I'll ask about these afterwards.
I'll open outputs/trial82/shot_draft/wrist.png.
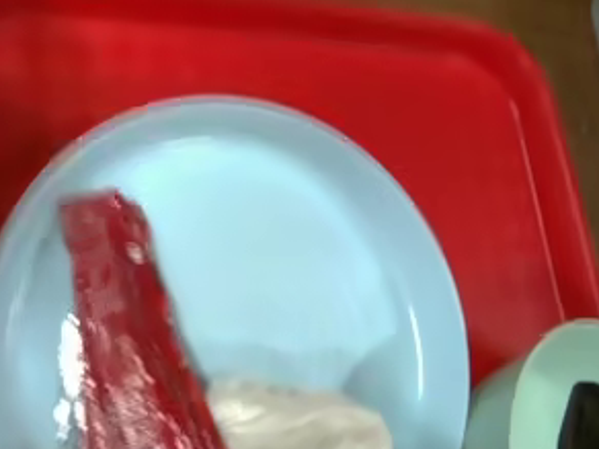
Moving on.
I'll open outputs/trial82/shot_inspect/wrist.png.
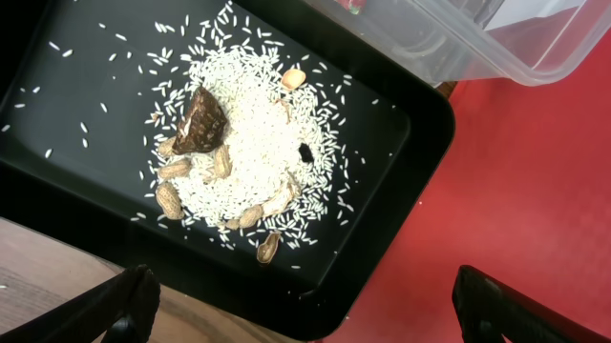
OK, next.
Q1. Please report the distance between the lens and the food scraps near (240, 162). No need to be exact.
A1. 0.21 metres

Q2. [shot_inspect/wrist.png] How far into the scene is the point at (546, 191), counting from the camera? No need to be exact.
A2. 0.26 metres

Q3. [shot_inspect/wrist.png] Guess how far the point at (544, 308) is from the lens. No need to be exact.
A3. 0.07 metres

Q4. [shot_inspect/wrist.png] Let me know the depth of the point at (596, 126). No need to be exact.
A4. 0.25 metres

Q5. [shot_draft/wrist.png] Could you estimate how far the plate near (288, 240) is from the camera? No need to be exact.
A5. 0.27 metres

